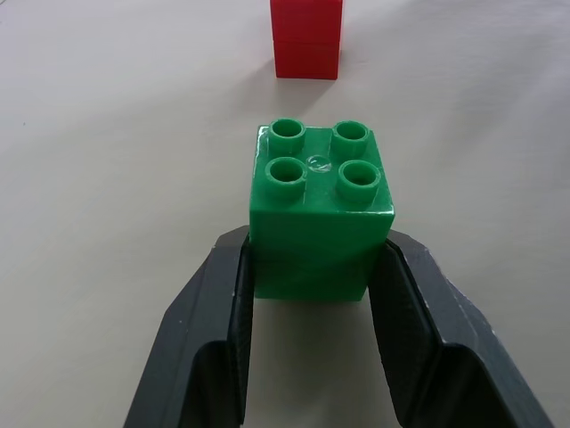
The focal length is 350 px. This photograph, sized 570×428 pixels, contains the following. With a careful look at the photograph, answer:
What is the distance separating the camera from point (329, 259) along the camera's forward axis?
8.2cm

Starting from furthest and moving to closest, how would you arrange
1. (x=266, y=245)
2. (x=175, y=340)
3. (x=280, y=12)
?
(x=280, y=12) > (x=266, y=245) > (x=175, y=340)

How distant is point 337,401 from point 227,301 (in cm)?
3.9

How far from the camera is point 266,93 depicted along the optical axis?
0.173 metres

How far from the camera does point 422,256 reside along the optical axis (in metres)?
0.072

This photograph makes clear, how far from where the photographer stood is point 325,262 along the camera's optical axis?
8.3 centimetres

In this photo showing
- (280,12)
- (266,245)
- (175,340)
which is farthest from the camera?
(280,12)

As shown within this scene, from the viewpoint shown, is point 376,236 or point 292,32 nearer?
point 376,236

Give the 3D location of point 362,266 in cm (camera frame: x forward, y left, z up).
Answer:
(8.3, -1.8, -1.2)

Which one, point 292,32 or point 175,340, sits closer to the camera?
point 175,340

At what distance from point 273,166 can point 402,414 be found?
56 mm

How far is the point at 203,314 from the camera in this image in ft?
0.198

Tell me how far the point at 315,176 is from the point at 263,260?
0.076 feet

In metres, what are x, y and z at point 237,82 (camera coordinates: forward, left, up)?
(0.182, 0.025, 0.069)

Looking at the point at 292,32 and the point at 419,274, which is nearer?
the point at 419,274

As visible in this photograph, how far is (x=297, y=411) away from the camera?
7.9cm

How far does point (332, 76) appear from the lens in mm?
173

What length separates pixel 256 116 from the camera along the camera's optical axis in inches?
6.41

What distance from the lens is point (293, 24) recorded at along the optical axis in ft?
0.525

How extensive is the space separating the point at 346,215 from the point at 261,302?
0.133 feet

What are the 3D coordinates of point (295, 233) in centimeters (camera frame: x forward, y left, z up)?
(7.7, -0.2, -0.4)

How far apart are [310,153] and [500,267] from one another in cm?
6.7
